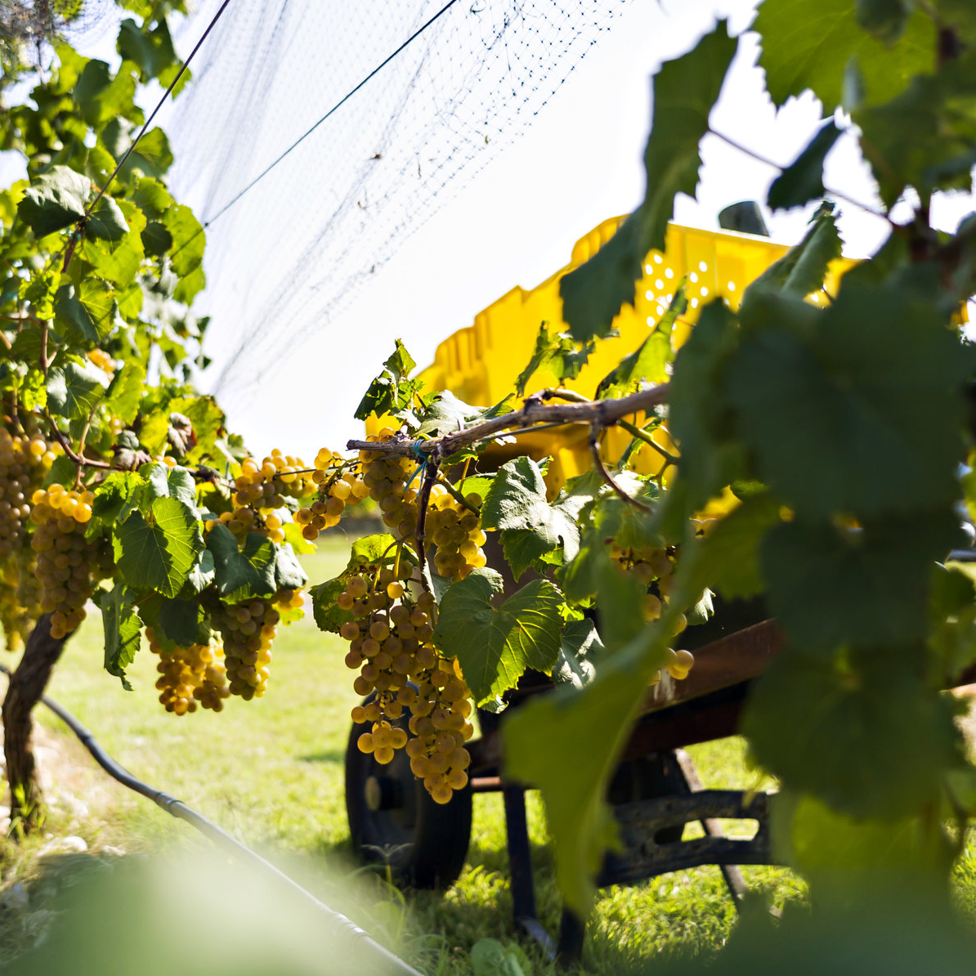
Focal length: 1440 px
Prompt: Estimate depth: the sunlit grape bunch at (406, 679).
Response: That's 125.7 centimeters.

Prompt: Estimate depth: the spot at (838, 417).
Response: That's 53.9 centimeters.

Prompt: Estimate depth: the yellow plastic crate at (530, 310).
Response: That's 166.2 centimeters.

Prompt: Estimate depth: the spot at (945, 384).
Response: That's 53.2 centimeters.

Prompt: Estimate depth: the spot at (383, 195).
Response: That's 162.2 centimeters.

Prompt: Estimate depth: the spot at (849, 584).
Response: That's 54.3 centimeters.

Prompt: Length of the straight line joining the spot at (383, 195) and the spot at (945, 384)?
Response: About 113.9 centimeters.

Prompt: What is the true 3D distance from the yellow plastic crate at (530, 310) to the sunlit grape bunch at (406, 679)?
Response: About 57.4 centimeters.

